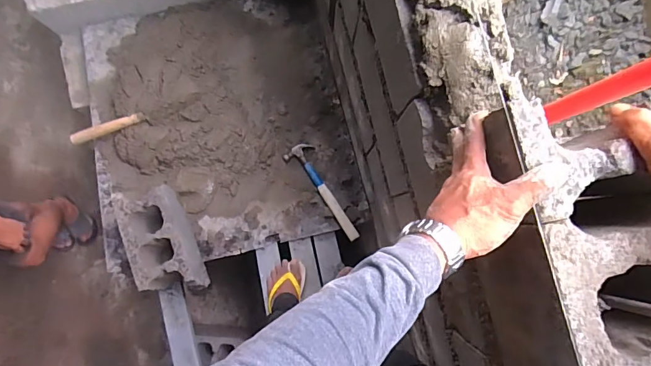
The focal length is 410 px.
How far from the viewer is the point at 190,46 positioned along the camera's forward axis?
162.0cm

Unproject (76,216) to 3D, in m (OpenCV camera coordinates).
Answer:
(-1.352, 0.181, 2.203)

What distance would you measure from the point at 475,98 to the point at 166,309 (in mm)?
1214

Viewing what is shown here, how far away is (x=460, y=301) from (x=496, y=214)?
34.5 cm

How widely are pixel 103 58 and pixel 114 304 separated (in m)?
1.347

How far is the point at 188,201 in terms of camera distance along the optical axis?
1.436 meters

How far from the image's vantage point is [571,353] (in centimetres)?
36.9

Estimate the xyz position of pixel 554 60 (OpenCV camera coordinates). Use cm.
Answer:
(132.4, -71.1, 238.5)

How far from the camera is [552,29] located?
239.4 centimetres

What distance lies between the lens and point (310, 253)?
143.4 centimetres

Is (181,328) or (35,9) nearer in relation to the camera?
(181,328)

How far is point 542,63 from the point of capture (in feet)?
7.836

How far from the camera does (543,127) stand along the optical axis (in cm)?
37.8

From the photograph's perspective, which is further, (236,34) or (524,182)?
(236,34)

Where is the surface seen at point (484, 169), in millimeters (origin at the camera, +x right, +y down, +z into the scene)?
(159, -13, 412)

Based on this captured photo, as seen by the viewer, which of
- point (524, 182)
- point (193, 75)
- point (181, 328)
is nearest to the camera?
point (524, 182)

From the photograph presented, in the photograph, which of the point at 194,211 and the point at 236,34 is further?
the point at 236,34

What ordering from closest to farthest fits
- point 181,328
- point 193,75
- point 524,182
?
point 524,182 < point 181,328 < point 193,75

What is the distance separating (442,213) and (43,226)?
183.4 centimetres

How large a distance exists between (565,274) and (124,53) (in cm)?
168.9

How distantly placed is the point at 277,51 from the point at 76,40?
852 mm

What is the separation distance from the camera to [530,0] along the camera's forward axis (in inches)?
95.34

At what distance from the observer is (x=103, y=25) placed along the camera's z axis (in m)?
1.704
